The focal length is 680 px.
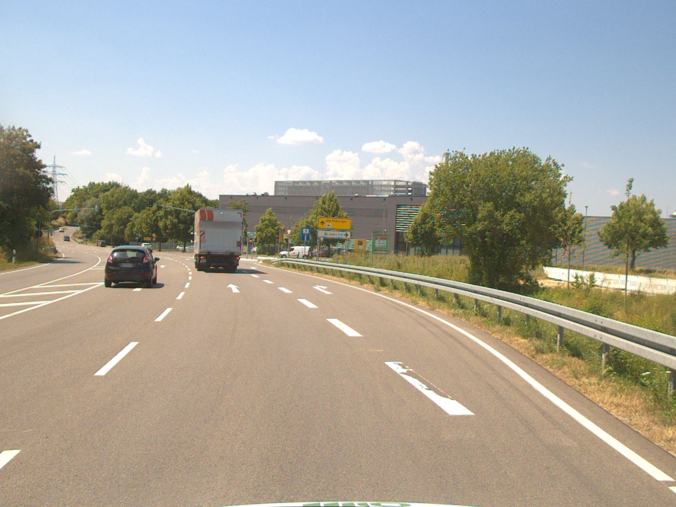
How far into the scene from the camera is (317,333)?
1250cm

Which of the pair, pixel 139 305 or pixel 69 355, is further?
pixel 139 305

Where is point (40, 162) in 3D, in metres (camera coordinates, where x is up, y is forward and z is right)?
(7.22, 56.37, -24.89)

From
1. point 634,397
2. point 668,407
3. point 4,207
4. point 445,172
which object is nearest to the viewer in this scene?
point 668,407

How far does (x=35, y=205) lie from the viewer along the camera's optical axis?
56.5 metres

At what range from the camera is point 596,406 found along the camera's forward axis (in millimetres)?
7124

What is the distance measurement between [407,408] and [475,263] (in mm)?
31239

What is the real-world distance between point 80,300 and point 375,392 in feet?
45.1

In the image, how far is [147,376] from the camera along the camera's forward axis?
806 cm

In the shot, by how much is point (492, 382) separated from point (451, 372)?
75cm

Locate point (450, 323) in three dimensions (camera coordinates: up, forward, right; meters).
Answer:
(-1.46, 14.97, 2.45)

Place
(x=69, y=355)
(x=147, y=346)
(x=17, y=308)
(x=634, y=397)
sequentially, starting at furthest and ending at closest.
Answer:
1. (x=17, y=308)
2. (x=147, y=346)
3. (x=69, y=355)
4. (x=634, y=397)

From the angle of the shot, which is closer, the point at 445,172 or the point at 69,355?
the point at 69,355

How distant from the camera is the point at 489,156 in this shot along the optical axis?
38.6 metres

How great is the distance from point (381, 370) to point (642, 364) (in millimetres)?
3282

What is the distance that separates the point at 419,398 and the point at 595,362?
123 inches

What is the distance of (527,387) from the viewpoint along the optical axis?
8096mm

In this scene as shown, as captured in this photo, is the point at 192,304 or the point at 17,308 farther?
the point at 192,304

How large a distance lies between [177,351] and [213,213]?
30.0 metres

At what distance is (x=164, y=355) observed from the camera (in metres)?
9.59

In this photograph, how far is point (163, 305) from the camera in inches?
694

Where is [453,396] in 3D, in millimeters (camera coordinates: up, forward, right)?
(-1476, 7454, 1252)

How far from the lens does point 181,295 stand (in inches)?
832
